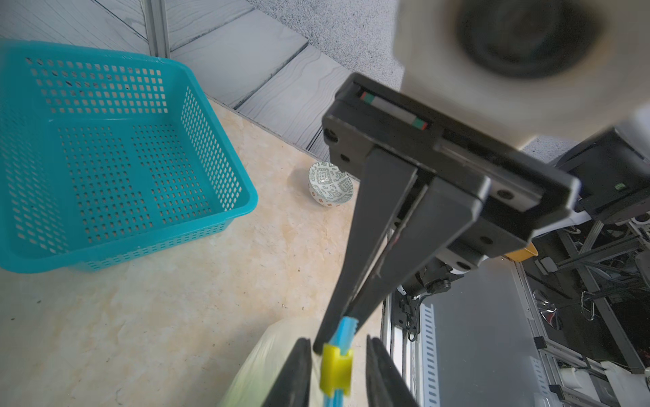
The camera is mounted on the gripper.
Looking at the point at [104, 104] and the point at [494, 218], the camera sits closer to the point at [494, 218].
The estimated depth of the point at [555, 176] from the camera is 3.1 inches.
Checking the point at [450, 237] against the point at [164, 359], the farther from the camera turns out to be the point at [164, 359].
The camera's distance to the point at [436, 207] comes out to 3.1 inches.
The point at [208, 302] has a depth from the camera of 13.6 inches.
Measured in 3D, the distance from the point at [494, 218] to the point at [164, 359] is 15.3 inches.
